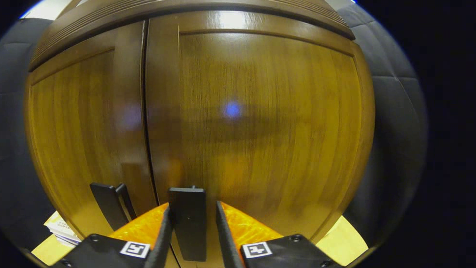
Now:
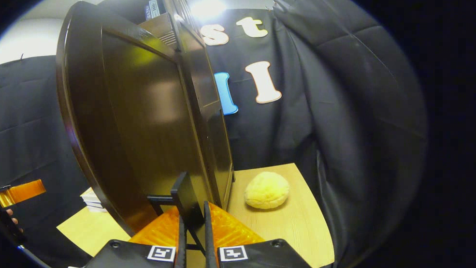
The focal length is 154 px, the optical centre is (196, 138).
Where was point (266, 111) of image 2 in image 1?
hidden
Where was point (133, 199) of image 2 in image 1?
on the gripper
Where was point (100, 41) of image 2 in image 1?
moved
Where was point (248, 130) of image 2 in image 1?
hidden
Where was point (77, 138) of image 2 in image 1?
moved
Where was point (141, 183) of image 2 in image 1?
moved
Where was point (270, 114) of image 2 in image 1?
hidden
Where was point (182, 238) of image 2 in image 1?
on the gripper
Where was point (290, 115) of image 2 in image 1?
hidden
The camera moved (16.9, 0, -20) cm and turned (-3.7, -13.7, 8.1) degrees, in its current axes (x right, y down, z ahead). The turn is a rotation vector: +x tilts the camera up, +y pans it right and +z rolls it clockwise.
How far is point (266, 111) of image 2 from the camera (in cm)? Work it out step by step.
In image 1: hidden, so can't triangulate
Estimated depth ≈ 58.8 cm
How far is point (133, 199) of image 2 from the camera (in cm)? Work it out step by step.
In image 1: it moves with the camera, so can't triangulate
Estimated depth ≈ 9.8 cm
